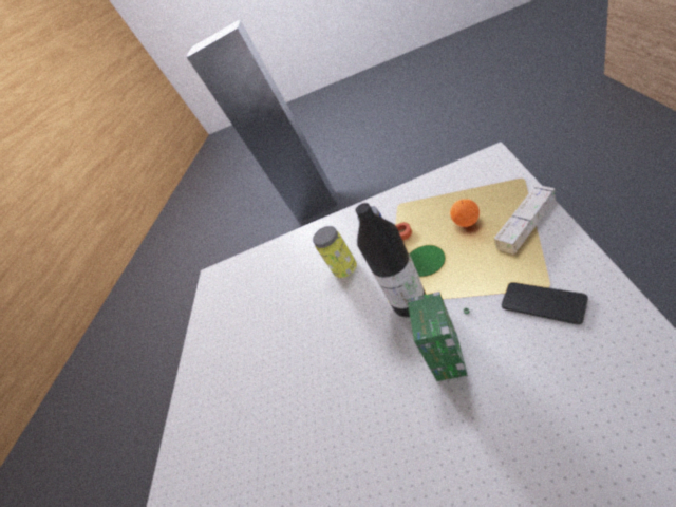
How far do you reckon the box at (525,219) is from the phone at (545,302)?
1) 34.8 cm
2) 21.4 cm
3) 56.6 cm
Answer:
2
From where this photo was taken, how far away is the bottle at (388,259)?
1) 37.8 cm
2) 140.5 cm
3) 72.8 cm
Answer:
3
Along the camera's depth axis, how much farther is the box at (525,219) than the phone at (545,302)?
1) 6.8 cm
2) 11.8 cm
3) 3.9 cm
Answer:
2
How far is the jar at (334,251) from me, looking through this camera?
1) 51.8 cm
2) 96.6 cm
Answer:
2
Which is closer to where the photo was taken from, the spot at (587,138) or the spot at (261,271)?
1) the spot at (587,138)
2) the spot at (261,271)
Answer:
2
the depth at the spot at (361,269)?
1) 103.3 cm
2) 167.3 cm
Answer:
1
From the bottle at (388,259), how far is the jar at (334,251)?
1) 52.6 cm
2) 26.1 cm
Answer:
2
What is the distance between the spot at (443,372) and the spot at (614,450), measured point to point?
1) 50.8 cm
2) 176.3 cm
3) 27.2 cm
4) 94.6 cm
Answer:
3
